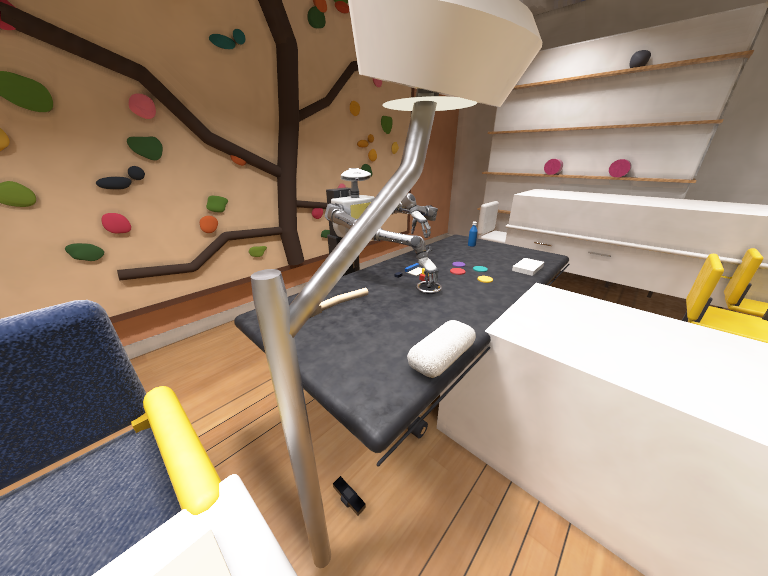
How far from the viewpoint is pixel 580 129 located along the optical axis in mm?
3133

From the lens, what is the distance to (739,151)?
281.4 cm

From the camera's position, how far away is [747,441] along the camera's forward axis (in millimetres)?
775

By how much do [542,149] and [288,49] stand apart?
3019 mm

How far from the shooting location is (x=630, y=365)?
103.6 cm

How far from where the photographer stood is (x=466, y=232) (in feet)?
16.77

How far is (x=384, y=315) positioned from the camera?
1.36 meters

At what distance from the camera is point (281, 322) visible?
2.004 ft

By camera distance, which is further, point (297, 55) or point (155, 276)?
point (297, 55)

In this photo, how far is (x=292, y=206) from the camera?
8.866 ft

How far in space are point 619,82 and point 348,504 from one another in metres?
4.33

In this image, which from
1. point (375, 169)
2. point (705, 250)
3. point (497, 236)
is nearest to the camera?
point (705, 250)

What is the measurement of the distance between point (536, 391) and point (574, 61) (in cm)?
374.4

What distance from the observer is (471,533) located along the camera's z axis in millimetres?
1221

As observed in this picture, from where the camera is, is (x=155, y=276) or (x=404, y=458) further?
(x=155, y=276)

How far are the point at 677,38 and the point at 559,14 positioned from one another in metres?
1.43

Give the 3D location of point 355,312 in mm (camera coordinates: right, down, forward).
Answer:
(-141, 121, 1390)

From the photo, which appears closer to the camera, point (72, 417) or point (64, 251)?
point (72, 417)

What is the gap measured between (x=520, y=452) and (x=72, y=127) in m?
3.03

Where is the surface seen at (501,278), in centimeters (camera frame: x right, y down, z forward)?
(73.4, -5.9, 175.9)

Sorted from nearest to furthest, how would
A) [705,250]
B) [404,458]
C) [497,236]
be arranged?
[404,458]
[705,250]
[497,236]

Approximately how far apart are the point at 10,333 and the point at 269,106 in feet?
7.57

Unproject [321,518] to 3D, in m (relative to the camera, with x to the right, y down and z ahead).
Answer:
(-0.213, 0.785, 0.959)
